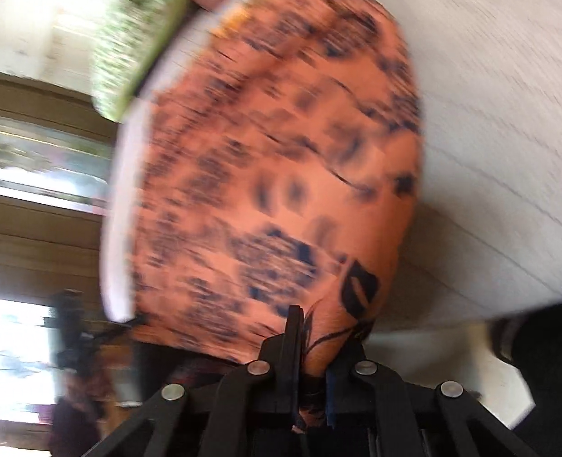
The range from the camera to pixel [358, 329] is 0.094m.
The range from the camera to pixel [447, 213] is 0.134m.
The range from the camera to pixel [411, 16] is 0.167m.
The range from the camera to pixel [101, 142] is 1.130m.
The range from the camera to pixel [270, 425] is 0.066m.
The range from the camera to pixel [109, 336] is 0.330m.
